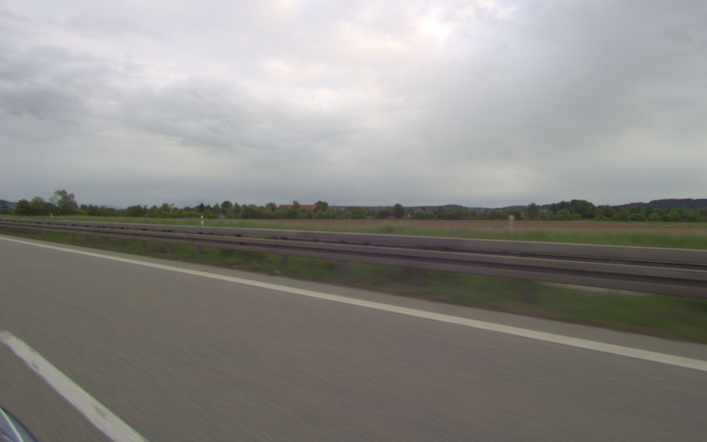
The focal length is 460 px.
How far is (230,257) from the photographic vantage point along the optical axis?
43.5ft

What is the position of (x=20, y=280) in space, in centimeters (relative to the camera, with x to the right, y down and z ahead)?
(-703, 121, 1033)

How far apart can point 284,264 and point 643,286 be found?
8.11 meters

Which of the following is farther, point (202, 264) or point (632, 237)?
point (632, 237)

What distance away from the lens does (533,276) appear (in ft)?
20.9

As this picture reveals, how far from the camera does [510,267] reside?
6.70 metres

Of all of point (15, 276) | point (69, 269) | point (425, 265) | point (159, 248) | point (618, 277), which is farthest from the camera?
point (159, 248)

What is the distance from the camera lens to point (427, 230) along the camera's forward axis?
91.2ft

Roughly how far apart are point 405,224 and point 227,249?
20.0m

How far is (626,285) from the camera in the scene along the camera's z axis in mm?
5587

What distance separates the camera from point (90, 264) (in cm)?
1303

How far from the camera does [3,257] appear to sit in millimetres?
15693

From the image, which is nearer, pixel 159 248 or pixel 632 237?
pixel 159 248

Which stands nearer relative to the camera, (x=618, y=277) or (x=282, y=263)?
(x=618, y=277)

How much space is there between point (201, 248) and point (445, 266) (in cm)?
788

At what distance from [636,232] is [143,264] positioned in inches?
815

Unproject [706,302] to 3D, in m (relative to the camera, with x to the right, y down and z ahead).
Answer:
(4.62, 1.03, 5.83)

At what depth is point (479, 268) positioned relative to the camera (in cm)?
700

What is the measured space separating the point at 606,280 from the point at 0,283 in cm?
1123

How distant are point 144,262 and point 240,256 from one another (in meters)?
2.80

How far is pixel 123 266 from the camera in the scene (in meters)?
12.5

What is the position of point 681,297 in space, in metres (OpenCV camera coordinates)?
(3.92, 0.89, 5.35)

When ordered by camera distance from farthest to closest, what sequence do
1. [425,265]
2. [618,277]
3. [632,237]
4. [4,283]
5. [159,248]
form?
[632,237] > [159,248] > [4,283] > [425,265] > [618,277]
